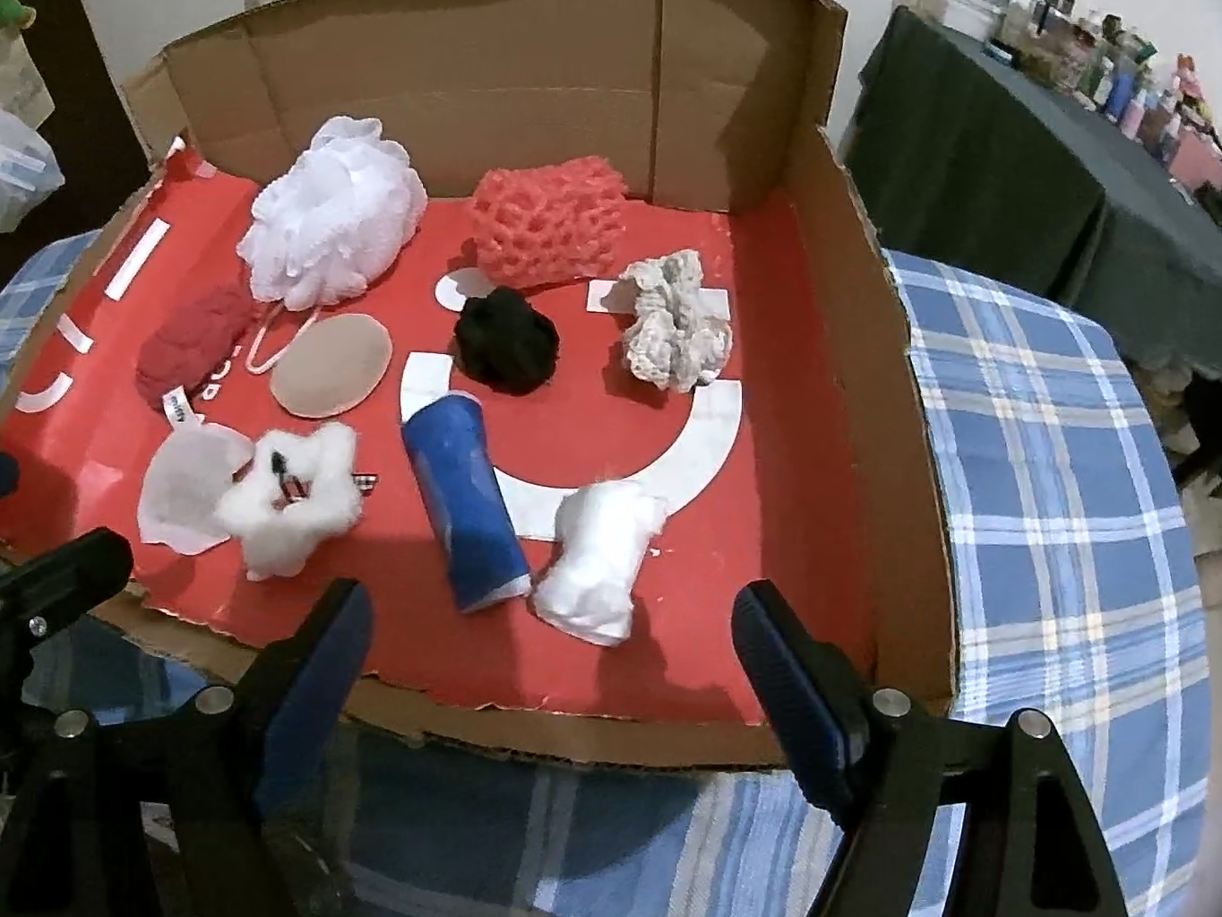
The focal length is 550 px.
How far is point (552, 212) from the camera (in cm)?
20.7
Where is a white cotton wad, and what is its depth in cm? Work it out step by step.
Location: (606, 525)
Endpoints: (574, 635), (622, 480)
Size in the image = sqrt((622 - 574)**2 + (635 - 480)**2) = 162 px
Physical size ~ 4.9 cm
Depth = focal length * physical size / size in the image = 550 * 4.9 / 162 = 16.6 cm
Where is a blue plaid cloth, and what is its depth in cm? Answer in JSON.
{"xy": [536, 833], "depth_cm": 13.3}
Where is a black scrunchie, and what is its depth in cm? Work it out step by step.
Location: (506, 343)
Endpoints: (460, 319), (555, 363)
Size in the image = sqrt((555 - 460)**2 + (363 - 319)**2) = 105 px
Physical size ~ 3.9 cm
Depth = focal length * physical size / size in the image = 550 * 3.9 / 105 = 20.4 cm
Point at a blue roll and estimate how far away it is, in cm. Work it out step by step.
Location: (446, 445)
Endpoints: (426, 513), (499, 490)
Size in the image = sqrt((499 - 426)**2 + (513 - 490)**2) = 77 px
Physical size ~ 2.6 cm
Depth = focal length * physical size / size in the image = 550 * 2.6 / 77 = 18.6 cm
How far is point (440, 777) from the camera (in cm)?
14.2
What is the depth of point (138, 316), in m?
0.232
